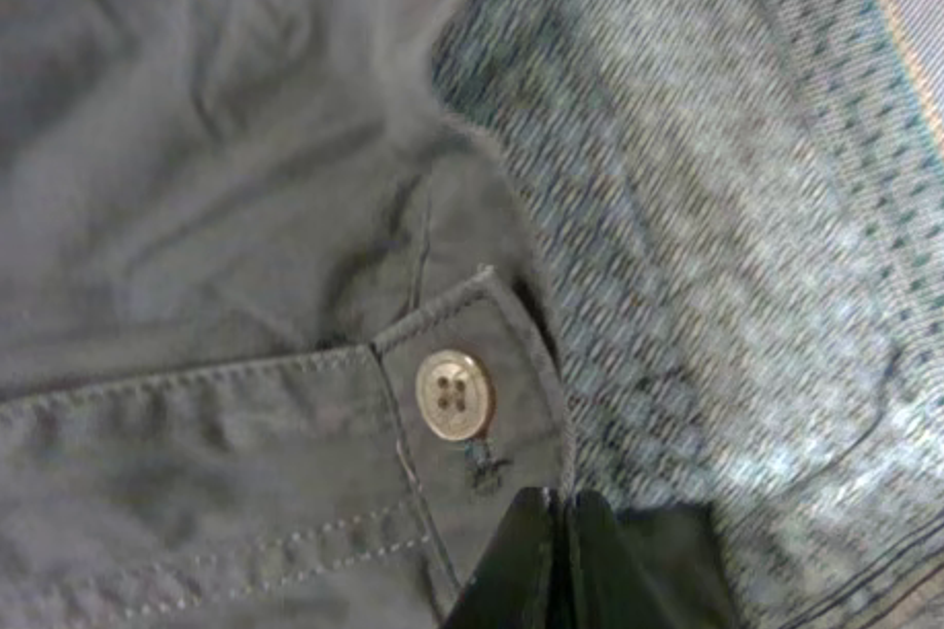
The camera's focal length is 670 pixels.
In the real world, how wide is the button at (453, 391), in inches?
0.6 in
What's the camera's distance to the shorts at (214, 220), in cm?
14.0 cm
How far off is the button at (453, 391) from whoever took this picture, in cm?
13.3 cm
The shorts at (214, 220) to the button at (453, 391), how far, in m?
0.062 m
